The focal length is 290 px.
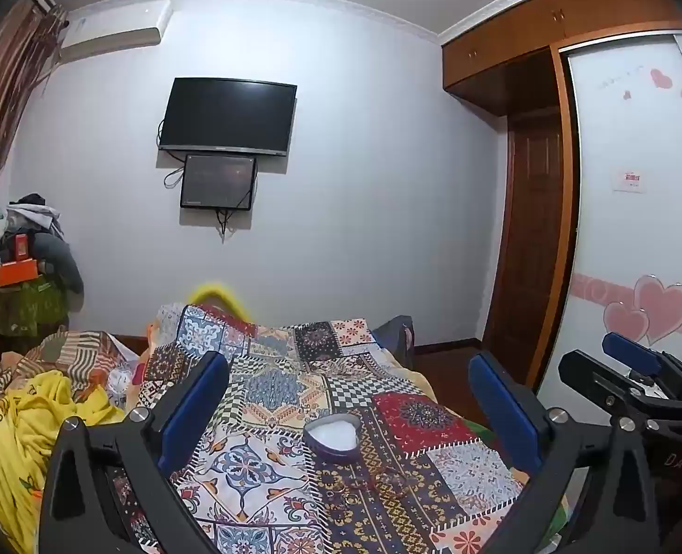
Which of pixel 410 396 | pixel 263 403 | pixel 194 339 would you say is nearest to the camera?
pixel 263 403

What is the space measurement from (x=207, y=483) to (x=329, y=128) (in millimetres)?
1692

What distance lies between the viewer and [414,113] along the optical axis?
1661 millimetres

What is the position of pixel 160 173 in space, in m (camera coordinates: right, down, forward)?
(-0.989, -0.558, 1.266)

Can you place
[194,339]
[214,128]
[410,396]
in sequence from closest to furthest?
[410,396]
[194,339]
[214,128]

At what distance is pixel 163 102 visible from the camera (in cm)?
116.6

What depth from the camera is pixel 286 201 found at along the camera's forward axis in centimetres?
153.5

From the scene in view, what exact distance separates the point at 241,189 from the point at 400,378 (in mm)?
1187

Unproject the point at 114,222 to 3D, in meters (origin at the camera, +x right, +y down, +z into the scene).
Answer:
(-1.274, -0.298, 1.219)

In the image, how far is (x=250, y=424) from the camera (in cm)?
43.5

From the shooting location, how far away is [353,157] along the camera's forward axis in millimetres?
1601

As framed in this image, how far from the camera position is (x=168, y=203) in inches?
52.00

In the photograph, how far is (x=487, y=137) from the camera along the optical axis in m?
1.897

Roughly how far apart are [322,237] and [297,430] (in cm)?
129.4

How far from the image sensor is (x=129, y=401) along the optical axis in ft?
1.664

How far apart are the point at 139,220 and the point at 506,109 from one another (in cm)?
265.2

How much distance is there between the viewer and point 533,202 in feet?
5.587

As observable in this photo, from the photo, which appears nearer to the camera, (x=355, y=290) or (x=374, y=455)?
(x=374, y=455)

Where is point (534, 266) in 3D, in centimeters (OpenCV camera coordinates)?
(137.0, -6.8, 170.7)

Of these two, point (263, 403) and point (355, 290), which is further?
point (355, 290)

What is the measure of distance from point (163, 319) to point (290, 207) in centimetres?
99.2

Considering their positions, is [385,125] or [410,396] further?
[385,125]

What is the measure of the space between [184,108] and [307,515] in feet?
5.518
